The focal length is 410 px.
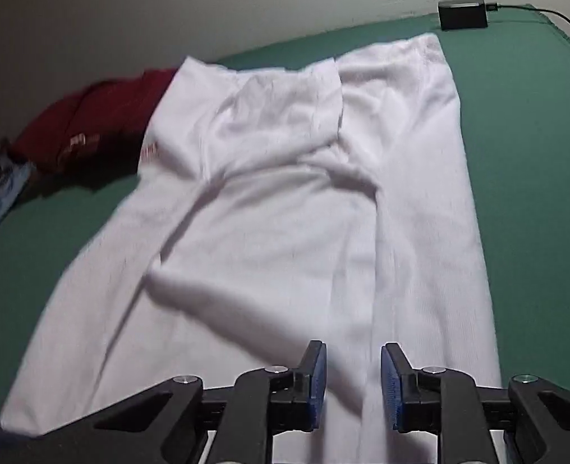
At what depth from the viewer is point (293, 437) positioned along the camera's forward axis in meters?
0.153

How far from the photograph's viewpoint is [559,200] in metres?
0.204

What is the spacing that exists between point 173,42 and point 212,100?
448mm

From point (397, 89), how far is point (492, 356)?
0.264 m

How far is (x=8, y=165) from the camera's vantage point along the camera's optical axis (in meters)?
0.765

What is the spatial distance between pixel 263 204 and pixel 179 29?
61.2cm

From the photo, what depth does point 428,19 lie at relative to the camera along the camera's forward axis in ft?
1.867

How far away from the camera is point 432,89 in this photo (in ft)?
1.037

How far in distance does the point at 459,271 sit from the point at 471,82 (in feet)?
0.835

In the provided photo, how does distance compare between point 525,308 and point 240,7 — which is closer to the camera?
point 525,308

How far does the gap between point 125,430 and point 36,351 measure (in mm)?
218

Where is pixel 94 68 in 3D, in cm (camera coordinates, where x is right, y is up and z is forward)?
(-44.7, 36.5, 82.4)

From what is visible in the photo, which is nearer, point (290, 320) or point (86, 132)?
point (290, 320)

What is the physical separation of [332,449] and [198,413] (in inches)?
3.26

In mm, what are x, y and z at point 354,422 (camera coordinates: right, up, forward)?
(25, -73, 146)

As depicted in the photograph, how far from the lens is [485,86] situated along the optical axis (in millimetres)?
339

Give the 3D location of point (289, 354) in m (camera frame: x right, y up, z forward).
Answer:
(0.001, -0.055, 0.181)

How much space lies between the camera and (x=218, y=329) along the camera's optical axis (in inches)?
8.36

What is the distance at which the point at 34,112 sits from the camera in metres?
0.946

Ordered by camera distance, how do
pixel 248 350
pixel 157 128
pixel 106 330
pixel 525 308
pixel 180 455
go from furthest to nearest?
1. pixel 157 128
2. pixel 106 330
3. pixel 248 350
4. pixel 525 308
5. pixel 180 455

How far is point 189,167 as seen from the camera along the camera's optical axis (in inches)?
12.99

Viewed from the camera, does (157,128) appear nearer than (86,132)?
Yes

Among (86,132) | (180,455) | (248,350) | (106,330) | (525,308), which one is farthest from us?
(86,132)
